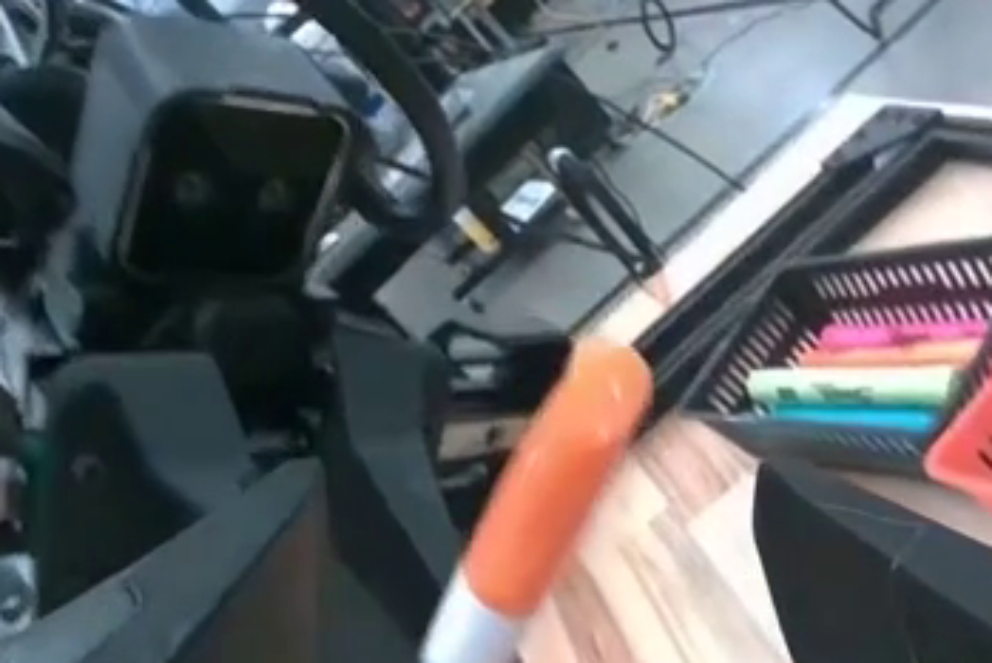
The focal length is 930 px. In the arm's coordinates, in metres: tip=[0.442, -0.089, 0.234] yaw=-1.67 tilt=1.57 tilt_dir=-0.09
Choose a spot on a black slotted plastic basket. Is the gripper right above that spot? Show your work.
Black slotted plastic basket: pixel (964, 280)
Spot straight below the gripper: (544, 488)
Gap right in the image ≈ 0.129 m
Gap up in the image ≈ 0.304 m
Image right, in the arm's axes = (cos(yaw), sin(yaw)) = (cos(-1.67), sin(-1.67)) = (-0.099, -0.995)
Image up, in the arm's axes = (-sin(yaw), cos(yaw)) = (0.995, -0.099)
Move = gap right × image right + gap up × image up = 0.129 × (-0.099, -0.995) + 0.304 × (0.995, -0.099) = (0.290, -0.158) m
Target = tip + move = (0.442, -0.089) + (0.290, -0.158) = (0.732, -0.247) m
Length of the move = √(0.290² + (-0.158)²) = 0.330 m
Lined up (within 0.02 m)? 0.330 ≥ 0.02, so no
